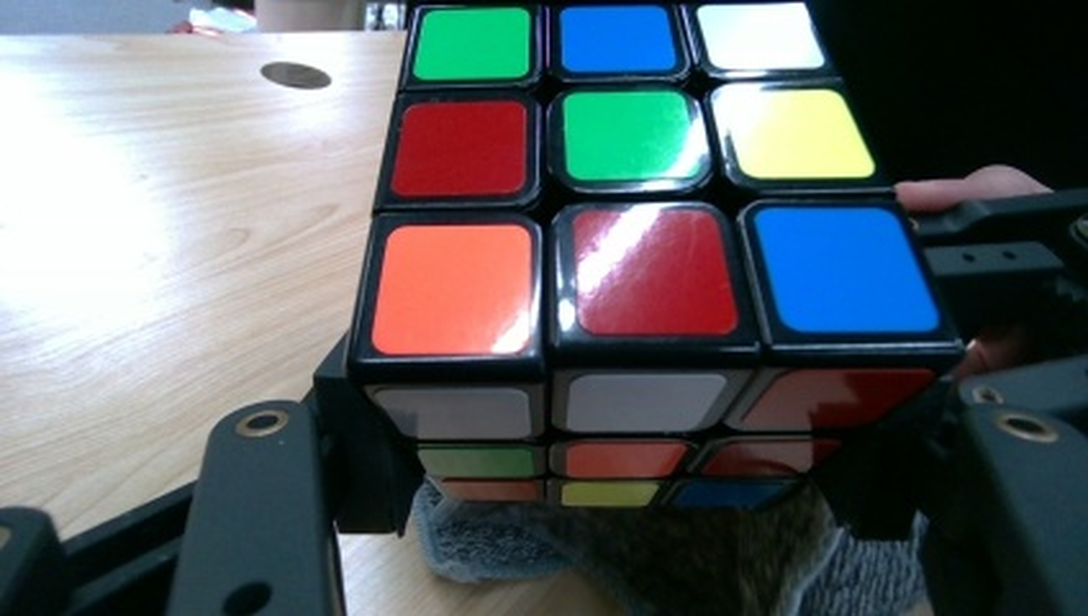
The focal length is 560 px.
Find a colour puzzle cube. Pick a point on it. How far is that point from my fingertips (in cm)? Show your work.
Where the fingertips would meet: pixel (593, 317), depth ≈ 11.2 cm
Colour puzzle cube: pixel (647, 314), depth ≈ 6.2 cm
Forward = object depth - fingertip depth = 6.2 - 11.2 = -5.0 cm
Right of the fingertips ≈ 0.2 cm
Down from the fingertips ≈ -0.1 cm
Total distance = √(forward² + right² + down²) = √((-5.0)² + 0.2² + (-0.1)²) = 5.0 cm
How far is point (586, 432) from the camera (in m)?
0.08
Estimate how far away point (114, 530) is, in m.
0.06
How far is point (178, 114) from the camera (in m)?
0.33
